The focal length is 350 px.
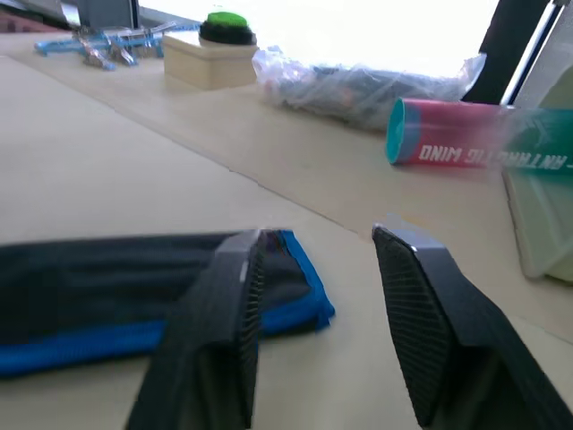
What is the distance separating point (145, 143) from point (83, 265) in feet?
0.58

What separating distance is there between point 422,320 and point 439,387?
0.039ft

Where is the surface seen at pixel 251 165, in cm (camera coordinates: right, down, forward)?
(-3.1, -4.4, 32.2)

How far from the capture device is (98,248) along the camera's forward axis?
19.8 centimetres

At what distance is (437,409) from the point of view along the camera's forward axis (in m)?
0.07

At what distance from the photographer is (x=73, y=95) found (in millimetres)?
419

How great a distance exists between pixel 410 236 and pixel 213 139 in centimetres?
30.7

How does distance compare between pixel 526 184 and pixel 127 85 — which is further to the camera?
pixel 127 85

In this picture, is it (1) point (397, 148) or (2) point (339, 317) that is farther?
(1) point (397, 148)

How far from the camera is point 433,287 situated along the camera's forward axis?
0.215 feet

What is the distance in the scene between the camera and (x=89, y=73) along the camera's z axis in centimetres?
49.7

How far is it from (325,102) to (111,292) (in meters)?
0.34

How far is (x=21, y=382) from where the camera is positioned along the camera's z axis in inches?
5.34

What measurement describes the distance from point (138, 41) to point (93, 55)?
87 mm

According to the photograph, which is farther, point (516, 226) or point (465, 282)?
point (516, 226)

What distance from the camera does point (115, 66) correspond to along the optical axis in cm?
53.9

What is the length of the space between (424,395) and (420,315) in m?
0.01

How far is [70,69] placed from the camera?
50.0 cm

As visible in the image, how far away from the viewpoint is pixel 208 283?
68mm

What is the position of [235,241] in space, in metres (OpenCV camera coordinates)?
(-0.012, 0.007, 0.084)

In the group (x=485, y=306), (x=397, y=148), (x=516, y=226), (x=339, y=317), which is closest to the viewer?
(x=485, y=306)

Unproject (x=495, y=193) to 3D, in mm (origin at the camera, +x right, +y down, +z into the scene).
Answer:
(205, -19, 340)

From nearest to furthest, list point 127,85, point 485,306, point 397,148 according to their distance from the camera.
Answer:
point 485,306, point 397,148, point 127,85
